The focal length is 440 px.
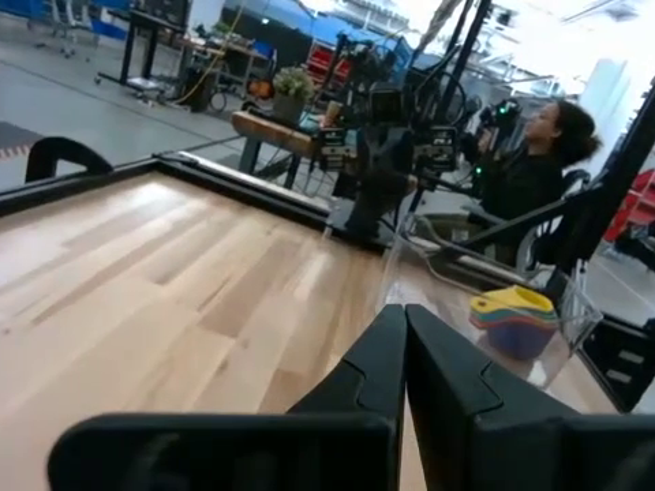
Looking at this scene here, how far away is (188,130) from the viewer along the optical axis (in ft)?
16.793

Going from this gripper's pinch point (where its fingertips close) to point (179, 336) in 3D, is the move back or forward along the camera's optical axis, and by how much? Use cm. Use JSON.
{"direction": "forward", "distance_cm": 28.7}

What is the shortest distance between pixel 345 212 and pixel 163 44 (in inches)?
224.49

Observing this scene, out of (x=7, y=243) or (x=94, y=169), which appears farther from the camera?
(x=94, y=169)

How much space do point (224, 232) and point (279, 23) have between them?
5004mm

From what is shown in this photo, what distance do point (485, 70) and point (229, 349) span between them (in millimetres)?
5175

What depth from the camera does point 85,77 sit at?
562.0 centimetres

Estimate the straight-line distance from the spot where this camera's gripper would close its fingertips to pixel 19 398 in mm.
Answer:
287

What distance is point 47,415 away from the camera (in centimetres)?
28.4

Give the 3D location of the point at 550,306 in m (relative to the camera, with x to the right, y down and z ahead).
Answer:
(0.288, 0.078, 0.544)

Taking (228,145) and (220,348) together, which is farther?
(228,145)

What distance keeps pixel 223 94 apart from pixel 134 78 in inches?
45.67

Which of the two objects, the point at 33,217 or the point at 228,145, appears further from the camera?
the point at 228,145

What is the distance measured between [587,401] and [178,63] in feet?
19.987

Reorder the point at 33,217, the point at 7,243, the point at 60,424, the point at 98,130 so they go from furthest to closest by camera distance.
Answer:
the point at 98,130
the point at 33,217
the point at 7,243
the point at 60,424

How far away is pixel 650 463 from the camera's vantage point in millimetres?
34

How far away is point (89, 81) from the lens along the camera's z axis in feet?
18.272

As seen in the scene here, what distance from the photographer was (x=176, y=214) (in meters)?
0.641

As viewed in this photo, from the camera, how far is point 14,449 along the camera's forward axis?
0.258 meters

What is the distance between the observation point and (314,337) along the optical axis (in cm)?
45.8

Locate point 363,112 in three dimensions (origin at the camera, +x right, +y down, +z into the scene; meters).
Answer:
(0.050, -0.181, 0.600)

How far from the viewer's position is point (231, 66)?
5403mm

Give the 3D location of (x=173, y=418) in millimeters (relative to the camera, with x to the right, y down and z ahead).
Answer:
(-12, 14, 36)

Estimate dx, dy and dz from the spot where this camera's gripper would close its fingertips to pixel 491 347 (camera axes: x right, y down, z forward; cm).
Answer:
(18.0, 10.3, 41.0)

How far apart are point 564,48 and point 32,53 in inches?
243.62

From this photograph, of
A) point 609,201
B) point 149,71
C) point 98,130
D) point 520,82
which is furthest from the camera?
point 149,71

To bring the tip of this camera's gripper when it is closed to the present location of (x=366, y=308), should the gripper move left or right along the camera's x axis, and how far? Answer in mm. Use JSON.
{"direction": "right", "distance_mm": 30}
